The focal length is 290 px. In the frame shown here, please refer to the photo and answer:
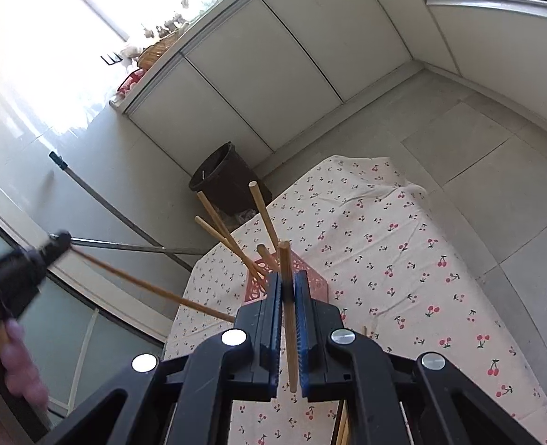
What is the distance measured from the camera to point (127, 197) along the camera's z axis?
0.972 metres

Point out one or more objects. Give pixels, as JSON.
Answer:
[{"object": "pink basket", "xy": [317, 283]}]

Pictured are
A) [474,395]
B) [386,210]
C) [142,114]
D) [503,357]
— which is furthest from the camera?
[142,114]

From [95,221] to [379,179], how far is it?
32.35 inches

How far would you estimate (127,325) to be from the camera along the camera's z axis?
0.610 metres

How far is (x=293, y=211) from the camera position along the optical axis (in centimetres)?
60.1

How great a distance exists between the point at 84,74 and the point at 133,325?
3.851ft

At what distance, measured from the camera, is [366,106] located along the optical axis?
1.216 meters

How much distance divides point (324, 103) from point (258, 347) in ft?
4.196

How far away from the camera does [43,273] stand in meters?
0.208

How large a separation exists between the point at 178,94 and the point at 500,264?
1.294 m

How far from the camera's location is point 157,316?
69.2 cm

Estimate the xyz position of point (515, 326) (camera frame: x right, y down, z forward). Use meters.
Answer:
(0.444, 0.201, 0.367)

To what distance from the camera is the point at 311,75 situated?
43.80 inches

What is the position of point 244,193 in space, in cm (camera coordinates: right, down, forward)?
(-12.0, -11.8, 116.6)

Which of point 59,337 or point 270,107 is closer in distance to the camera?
point 59,337

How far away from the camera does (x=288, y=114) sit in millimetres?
1227

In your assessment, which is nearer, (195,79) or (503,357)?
(503,357)
